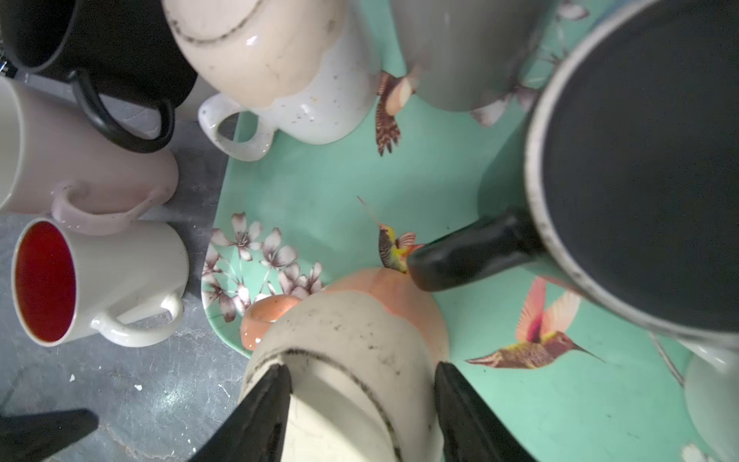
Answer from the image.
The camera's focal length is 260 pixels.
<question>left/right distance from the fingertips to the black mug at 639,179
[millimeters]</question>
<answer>67 millimeters right</answer>
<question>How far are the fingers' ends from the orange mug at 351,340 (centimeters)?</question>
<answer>1.5 centimeters</answer>
